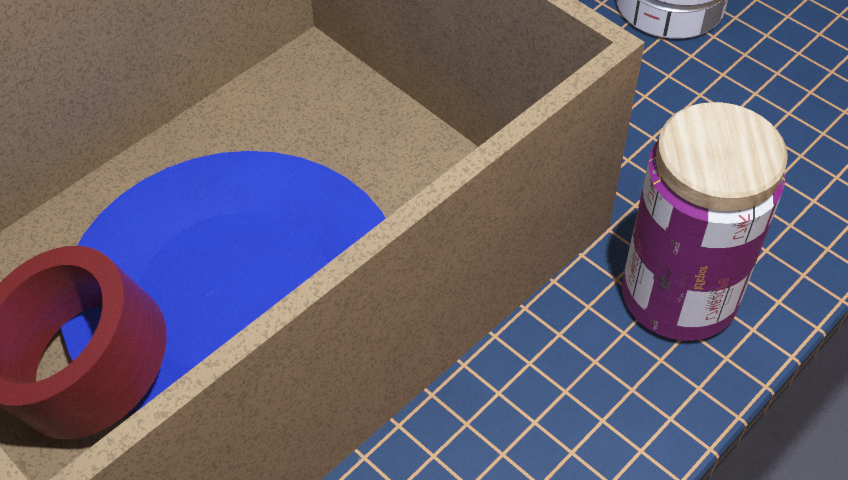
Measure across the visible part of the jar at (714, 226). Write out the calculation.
True size ~ 7.3 cm
Edges: (640, 198), (762, 244)
Size in pixels = sqrt((762 - 640)**2 + (244 - 198)**2) = 130 px
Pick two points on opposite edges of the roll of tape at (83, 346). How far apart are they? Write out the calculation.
True size ~ 11.0 cm
Edges: (83, 246), (83, 436)
Size in pixels = 436 - 246 = 190 px
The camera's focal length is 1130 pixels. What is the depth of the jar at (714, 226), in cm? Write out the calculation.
Depth = focal length * true size / size in pixels = 1130 * 7.3 / 130 = 63.5 cm
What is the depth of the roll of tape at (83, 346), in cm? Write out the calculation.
Depth = focal length * true size / size in pixels = 1130 * 11.0 / 190 = 65.4 cm
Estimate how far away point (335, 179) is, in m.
0.772
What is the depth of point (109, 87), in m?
0.762
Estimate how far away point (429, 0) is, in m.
0.741
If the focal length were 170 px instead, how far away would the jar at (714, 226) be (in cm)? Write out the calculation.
Depth = focal length * true size / size in pixels = 170 * 7.3 / 130 = 9.5 cm
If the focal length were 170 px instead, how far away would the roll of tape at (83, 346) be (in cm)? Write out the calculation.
Depth = focal length * true size / size in pixels = 170 * 11.0 / 190 = 9.8 cm
